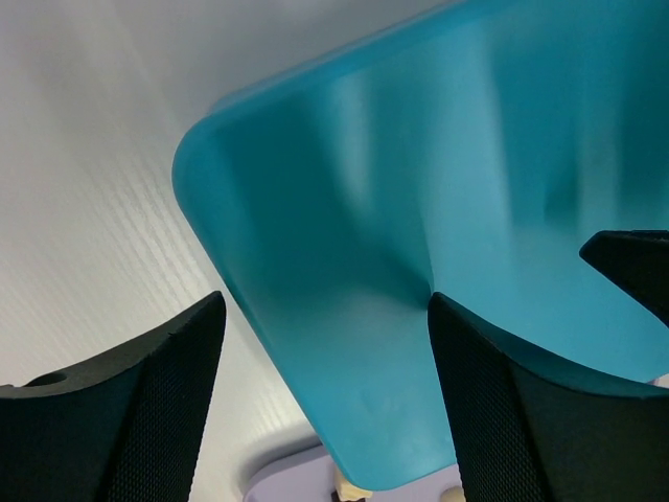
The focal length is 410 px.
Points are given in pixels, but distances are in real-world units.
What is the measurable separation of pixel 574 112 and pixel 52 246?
0.213m

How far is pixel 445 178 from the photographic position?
130mm

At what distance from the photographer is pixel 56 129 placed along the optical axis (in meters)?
0.161

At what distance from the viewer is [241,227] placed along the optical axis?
12.7 cm

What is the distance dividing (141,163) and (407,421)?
0.520ft

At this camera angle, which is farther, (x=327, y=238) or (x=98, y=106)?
(x=98, y=106)

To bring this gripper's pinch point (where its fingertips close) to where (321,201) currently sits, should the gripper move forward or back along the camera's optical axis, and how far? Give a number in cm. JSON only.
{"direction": "back", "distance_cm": 2.2}

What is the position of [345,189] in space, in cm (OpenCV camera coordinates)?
(0.3, -2.0, 12.7)

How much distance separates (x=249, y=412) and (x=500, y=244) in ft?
0.601

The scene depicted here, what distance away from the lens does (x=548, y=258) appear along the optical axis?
0.150m

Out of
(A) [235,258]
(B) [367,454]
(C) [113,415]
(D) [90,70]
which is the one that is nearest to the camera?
(C) [113,415]

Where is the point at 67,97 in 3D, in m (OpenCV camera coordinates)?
(-0.104, -0.060, 0.157)

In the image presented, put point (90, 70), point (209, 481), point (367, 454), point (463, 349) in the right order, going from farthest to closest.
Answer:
1. point (209, 481)
2. point (367, 454)
3. point (90, 70)
4. point (463, 349)

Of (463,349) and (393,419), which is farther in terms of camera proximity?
(393,419)

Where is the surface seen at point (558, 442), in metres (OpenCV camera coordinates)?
(0.036, 0.030, 0.065)

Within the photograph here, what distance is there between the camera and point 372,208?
0.131 m

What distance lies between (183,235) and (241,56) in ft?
0.271

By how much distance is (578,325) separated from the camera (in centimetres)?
16.8

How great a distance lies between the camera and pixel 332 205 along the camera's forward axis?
12.8 centimetres

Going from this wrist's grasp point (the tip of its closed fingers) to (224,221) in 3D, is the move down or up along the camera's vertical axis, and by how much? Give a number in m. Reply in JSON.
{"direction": "up", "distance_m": 0.028}

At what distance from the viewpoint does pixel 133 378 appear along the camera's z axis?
0.261 feet

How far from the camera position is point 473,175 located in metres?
0.131

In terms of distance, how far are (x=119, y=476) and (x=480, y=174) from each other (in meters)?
0.123

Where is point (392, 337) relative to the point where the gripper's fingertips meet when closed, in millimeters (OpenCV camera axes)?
(25, 13, 6)

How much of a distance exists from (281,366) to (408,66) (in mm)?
110

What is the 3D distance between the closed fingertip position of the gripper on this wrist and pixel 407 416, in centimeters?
6.7

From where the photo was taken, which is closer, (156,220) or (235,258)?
(235,258)
